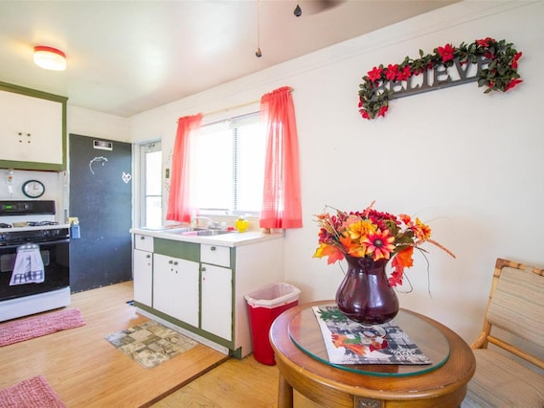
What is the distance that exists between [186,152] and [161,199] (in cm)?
114

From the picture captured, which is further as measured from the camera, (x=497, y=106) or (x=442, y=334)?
(x=497, y=106)

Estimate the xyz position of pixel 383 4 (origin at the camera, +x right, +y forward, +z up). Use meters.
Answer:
(0.71, 1.76, 1.27)

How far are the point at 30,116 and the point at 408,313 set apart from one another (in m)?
4.21

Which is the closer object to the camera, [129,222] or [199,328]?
[199,328]

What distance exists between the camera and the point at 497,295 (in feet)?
4.67

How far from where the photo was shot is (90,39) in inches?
86.8

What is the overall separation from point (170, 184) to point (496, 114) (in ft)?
11.1

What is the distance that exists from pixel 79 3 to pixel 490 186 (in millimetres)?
2776

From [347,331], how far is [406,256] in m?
0.39

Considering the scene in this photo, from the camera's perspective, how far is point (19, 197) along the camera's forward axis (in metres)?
3.41

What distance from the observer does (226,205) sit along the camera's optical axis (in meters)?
3.18

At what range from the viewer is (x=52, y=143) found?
11.2 ft

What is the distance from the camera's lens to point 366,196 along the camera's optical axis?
6.93 ft

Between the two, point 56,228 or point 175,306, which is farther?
point 56,228

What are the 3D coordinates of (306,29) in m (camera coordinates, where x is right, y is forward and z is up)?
(0.25, 2.04, 1.27)

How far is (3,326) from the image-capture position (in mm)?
2789

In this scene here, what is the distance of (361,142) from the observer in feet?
7.03

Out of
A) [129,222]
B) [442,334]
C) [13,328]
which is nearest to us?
[442,334]

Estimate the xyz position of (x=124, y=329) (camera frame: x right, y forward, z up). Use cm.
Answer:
(-139, 268, -119)

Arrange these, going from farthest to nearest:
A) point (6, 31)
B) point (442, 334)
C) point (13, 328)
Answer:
point (13, 328) > point (6, 31) > point (442, 334)

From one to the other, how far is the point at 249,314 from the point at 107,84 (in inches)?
112

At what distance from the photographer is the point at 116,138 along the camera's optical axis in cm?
431
